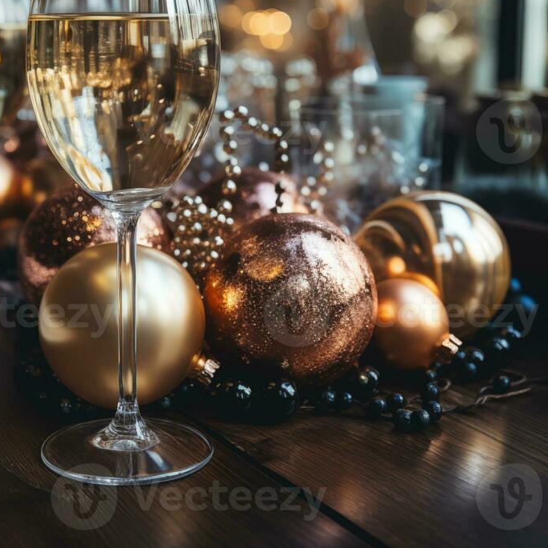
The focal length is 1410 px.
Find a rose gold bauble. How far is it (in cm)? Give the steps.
Position in the image: (292, 298)
Opposite edges: (218, 263), (370, 335)
Size in pixels = sqrt((370 - 218)^2 + (335 - 263)^2) = 168 px
Actual size ≈ 7.7 cm
Depth = focal length * actual size / size in pixels = 1410 * 7.7 / 168 = 64.6 cm
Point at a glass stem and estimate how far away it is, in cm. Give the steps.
Position in the image: (128, 406)
Opposite edges: (126, 449), (128, 214)
Size in pixels = sqrt((128 - 126)^2 + (449 - 214)^2) = 235 px
Actual size ≈ 10.1 cm
Depth = focal length * actual size / size in pixels = 1410 * 10.1 / 235 = 60.6 cm
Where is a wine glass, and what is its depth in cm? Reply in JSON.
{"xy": [124, 151], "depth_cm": 58.2}
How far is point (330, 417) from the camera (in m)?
0.628
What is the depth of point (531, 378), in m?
0.666
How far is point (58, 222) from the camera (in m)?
0.739
